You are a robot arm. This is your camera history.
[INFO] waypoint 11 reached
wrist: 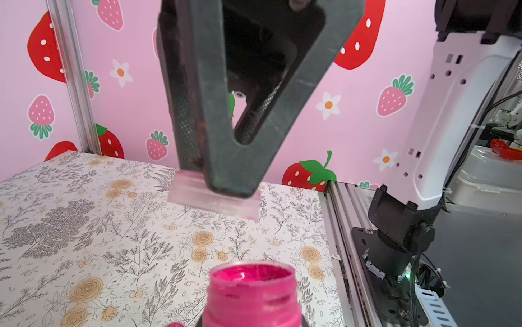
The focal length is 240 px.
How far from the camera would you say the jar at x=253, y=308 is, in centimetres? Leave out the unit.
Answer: 5.9
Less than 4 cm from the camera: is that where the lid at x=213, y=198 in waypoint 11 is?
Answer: No
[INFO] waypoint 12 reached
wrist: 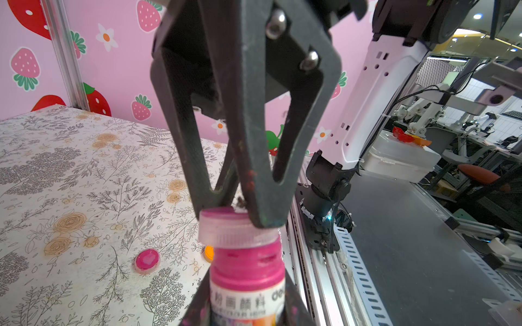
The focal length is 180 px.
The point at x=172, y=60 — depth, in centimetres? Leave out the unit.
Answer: 8.0
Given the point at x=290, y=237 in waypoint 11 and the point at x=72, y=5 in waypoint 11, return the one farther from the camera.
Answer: point at x=72, y=5 in waypoint 11
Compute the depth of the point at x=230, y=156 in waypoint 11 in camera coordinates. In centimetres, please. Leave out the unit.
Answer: 8.1
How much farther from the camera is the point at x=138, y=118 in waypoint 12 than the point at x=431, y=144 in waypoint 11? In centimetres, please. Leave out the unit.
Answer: 33.7
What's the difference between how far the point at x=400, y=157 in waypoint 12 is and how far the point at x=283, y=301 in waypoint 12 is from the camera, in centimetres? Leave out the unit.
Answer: 60.3
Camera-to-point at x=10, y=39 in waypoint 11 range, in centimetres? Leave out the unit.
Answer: 50.4
